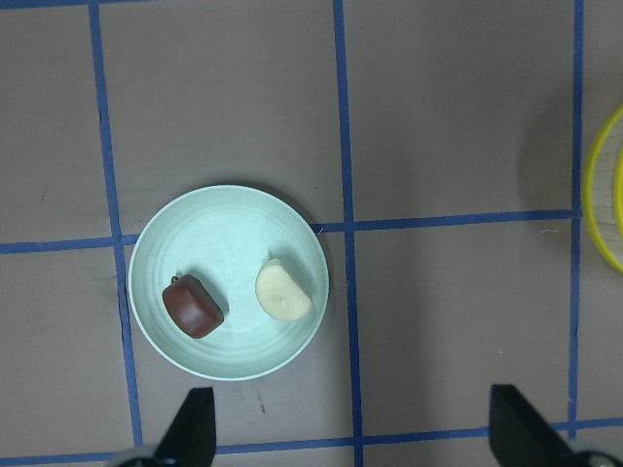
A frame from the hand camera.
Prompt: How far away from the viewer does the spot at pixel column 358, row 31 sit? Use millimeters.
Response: About 453 millimeters

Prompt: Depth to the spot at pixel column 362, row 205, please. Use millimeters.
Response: About 473 millimeters

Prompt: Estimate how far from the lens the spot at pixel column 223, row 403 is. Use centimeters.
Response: About 49.3 centimeters

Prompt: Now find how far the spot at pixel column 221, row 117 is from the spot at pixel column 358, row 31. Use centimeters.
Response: About 16.3 centimeters

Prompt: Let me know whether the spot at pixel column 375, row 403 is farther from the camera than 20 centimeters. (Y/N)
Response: Y

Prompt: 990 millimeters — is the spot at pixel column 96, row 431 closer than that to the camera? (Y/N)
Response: Y

